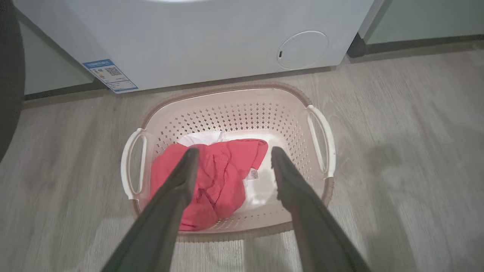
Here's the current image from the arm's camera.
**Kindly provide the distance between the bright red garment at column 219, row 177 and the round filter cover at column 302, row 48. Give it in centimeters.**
Roughly 32.2cm.

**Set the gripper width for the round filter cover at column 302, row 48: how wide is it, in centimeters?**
About 11.2cm across.

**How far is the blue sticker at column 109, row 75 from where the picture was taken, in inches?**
It's roughly 16.9in from the lens.

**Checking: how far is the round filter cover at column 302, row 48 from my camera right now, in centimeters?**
Somewhere near 40.4cm.

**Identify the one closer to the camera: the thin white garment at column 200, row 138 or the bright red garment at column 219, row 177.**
Should be the bright red garment.

